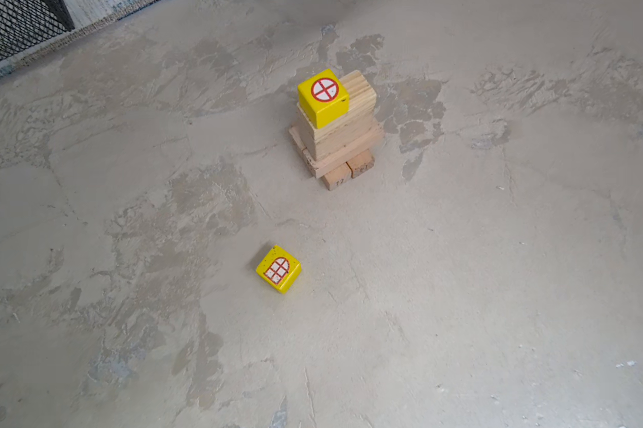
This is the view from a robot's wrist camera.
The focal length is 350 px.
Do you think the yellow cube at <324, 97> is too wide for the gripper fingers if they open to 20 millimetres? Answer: Yes.
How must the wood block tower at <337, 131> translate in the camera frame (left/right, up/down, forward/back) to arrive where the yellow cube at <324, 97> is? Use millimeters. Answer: Left by 12 millimetres, up by 12 millimetres, back by 34 millimetres.
